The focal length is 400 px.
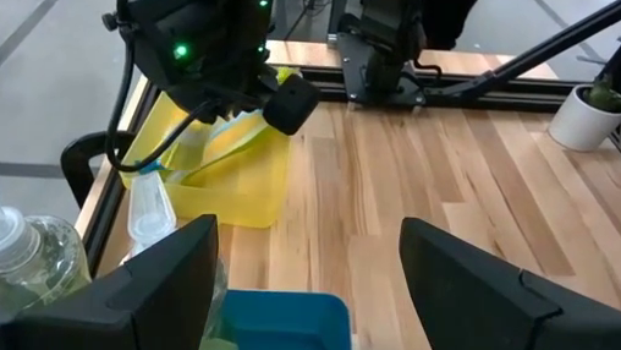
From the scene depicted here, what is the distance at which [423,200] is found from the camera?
534 millimetres

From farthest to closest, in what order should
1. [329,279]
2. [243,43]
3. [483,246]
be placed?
1. [483,246]
2. [329,279]
3. [243,43]

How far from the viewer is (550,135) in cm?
65.6

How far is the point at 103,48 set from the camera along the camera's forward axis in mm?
2220

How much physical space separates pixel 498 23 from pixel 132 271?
3.15 m

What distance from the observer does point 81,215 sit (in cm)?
44.0

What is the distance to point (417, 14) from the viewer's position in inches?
21.97

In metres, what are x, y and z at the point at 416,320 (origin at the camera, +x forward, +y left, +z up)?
(0.419, -0.108, -0.149)

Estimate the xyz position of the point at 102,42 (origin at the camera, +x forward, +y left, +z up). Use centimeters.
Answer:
(225.9, 124.8, 79.4)

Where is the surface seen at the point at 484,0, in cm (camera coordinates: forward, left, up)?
(301.1, -128.9, 129.8)

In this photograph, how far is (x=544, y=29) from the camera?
2753 mm

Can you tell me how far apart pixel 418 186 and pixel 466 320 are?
483 mm

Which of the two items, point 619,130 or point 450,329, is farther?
point 619,130

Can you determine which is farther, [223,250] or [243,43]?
[223,250]

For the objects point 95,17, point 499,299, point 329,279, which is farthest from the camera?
point 95,17

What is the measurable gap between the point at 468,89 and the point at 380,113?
15.0cm

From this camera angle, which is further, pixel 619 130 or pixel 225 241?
pixel 619 130

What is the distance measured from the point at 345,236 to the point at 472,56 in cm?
52.7

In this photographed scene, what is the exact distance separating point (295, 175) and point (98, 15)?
2594 mm

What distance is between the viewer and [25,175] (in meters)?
1.54

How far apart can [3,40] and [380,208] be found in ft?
8.69

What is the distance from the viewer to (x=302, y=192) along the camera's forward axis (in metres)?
0.52

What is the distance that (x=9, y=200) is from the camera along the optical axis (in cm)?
144.7
